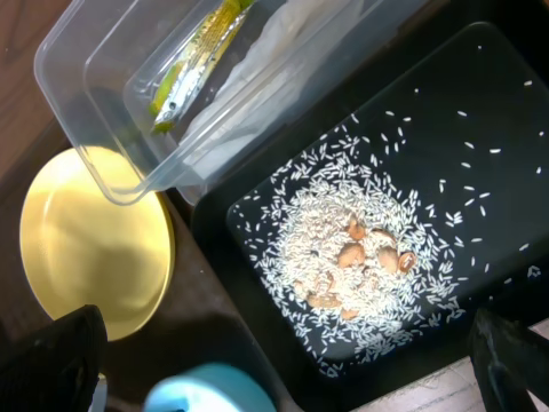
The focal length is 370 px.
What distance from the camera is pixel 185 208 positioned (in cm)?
33.4

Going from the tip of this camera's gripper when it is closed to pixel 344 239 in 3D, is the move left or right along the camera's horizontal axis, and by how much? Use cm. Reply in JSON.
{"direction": "right", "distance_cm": 5.1}

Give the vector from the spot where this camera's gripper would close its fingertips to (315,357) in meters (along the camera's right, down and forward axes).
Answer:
(0.031, 0.090, 0.208)

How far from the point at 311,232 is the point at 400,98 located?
11.9cm

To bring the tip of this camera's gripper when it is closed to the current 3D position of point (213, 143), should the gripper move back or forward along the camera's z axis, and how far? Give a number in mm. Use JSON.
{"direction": "forward", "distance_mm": 148}

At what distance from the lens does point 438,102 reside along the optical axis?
25.7 centimetres

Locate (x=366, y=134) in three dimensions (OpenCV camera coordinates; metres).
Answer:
(0.069, -0.053, 0.275)

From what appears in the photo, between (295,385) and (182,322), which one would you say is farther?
(182,322)

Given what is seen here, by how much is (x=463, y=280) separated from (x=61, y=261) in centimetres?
38.0

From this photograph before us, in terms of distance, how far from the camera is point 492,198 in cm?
24.9

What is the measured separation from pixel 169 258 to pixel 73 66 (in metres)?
0.167

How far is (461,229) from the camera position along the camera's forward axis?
0.256 m

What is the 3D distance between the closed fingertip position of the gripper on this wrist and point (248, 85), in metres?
0.176

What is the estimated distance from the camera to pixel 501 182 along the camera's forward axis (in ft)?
0.807

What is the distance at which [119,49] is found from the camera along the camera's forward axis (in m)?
0.282

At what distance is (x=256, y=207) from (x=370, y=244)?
0.097 m

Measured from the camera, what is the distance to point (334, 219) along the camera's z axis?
28.3 centimetres

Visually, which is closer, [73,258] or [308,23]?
[308,23]

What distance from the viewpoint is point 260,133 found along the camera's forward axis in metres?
0.281

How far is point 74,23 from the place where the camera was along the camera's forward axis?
242 millimetres

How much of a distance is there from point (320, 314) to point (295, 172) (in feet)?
0.379

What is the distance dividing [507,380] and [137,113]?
0.312 m

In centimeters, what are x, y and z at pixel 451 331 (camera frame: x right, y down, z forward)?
(12.7, 9.0, 26.2)

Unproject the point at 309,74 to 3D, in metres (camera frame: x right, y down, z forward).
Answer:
(0.024, -0.090, 0.253)

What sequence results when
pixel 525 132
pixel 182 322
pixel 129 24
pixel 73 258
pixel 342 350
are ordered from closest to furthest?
pixel 525 132 → pixel 129 24 → pixel 342 350 → pixel 182 322 → pixel 73 258

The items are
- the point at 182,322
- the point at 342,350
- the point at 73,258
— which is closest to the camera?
the point at 342,350

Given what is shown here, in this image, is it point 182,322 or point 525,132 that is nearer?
point 525,132
